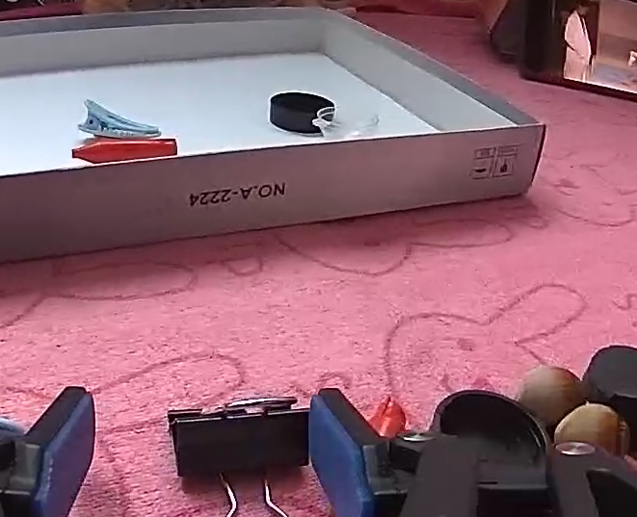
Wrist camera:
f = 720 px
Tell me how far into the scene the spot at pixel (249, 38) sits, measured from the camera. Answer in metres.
0.472 metres.

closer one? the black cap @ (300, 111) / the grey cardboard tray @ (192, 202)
The grey cardboard tray.

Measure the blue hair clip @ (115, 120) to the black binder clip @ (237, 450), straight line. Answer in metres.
0.201 metres.

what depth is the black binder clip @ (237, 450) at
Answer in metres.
0.168 metres.

